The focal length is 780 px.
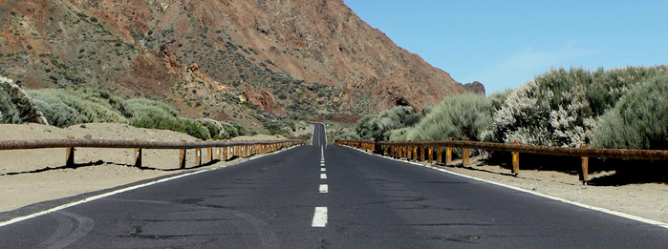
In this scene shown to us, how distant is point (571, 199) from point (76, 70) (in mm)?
72190

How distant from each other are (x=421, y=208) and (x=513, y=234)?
2.93m

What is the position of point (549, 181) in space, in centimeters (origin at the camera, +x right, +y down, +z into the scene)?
(524, 139, 1917)

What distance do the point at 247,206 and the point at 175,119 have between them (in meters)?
48.1

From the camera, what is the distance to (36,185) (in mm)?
15899

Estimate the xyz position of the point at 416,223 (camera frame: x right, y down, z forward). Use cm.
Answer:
(96, 116, 920)

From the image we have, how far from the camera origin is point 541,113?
2556 centimetres

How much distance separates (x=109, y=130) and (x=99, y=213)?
25.5m

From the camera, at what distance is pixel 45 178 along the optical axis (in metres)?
18.3

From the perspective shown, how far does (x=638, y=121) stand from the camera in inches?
723

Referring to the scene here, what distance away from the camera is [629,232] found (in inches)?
331

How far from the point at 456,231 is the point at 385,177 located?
10518 millimetres

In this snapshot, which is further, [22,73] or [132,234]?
[22,73]

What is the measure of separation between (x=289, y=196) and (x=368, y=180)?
4.95 m

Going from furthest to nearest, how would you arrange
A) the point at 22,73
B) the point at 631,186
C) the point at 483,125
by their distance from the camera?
the point at 22,73 > the point at 483,125 > the point at 631,186

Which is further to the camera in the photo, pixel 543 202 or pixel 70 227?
pixel 543 202

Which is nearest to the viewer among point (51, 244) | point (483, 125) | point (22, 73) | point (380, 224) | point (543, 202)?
point (51, 244)

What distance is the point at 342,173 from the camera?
2152 cm

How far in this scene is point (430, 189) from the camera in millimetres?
14747

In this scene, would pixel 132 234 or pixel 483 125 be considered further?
pixel 483 125

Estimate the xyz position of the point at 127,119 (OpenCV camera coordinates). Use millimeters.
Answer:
(-14147, -337, 53488)

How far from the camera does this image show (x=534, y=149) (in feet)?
66.2

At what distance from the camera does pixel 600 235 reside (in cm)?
815
